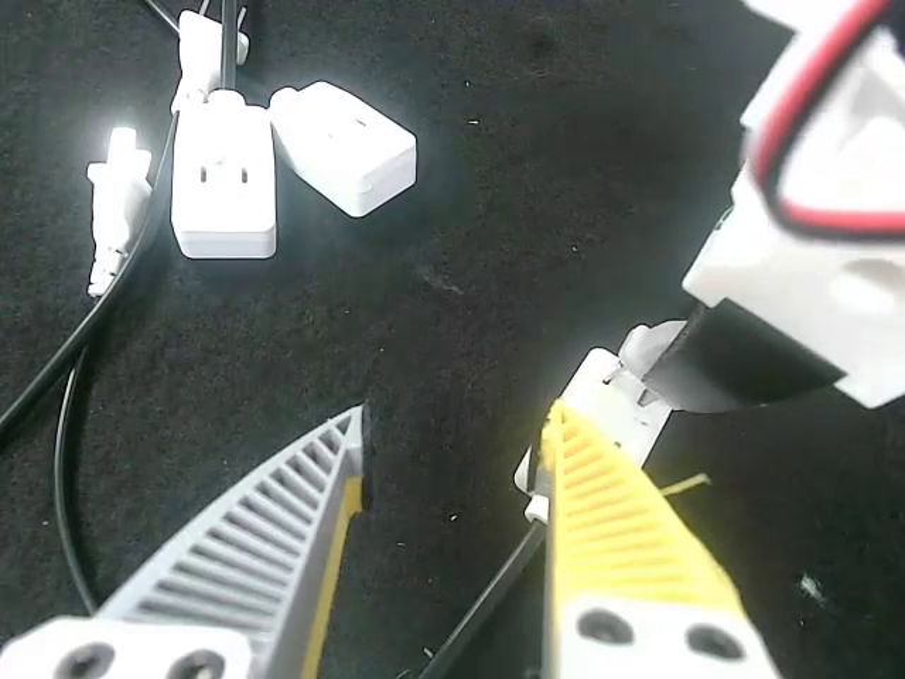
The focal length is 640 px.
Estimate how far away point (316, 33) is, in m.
0.281
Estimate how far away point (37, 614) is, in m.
0.158
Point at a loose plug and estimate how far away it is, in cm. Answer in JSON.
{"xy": [115, 191], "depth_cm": 20.2}
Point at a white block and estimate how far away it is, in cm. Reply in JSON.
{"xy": [347, 130], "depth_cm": 22.1}
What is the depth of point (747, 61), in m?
0.320
